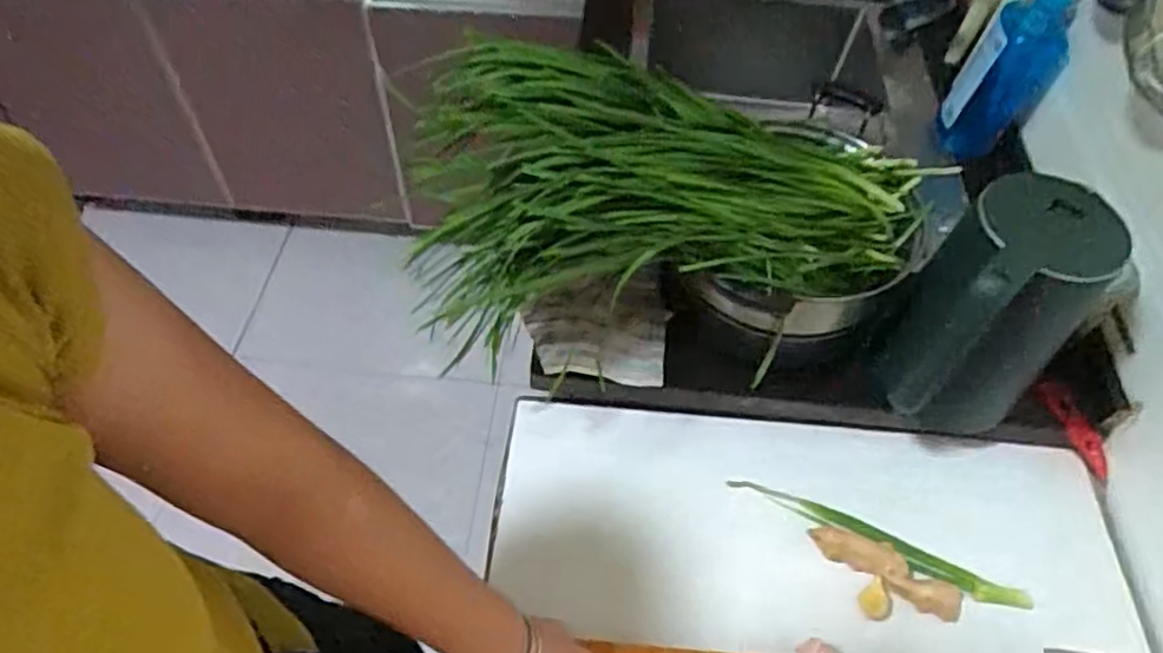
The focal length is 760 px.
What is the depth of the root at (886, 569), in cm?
69.4
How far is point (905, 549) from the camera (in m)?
0.72
